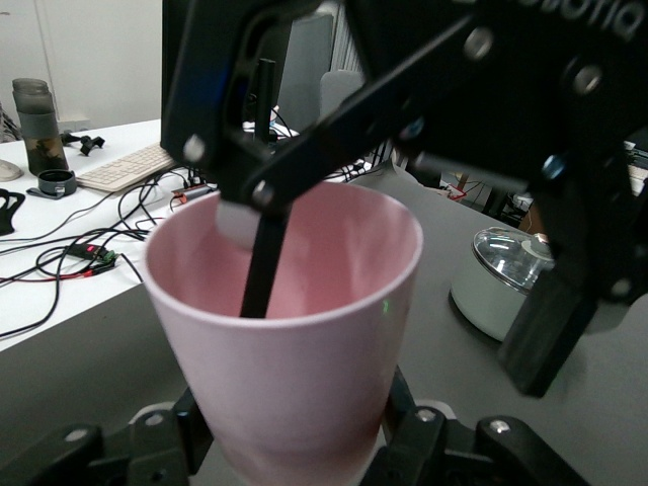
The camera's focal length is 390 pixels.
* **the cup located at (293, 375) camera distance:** 8.1 cm
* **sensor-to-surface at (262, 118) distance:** 103.1 cm
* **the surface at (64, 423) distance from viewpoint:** 48.5 cm
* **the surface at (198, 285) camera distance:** 12.3 cm
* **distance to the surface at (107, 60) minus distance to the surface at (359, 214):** 198.8 cm
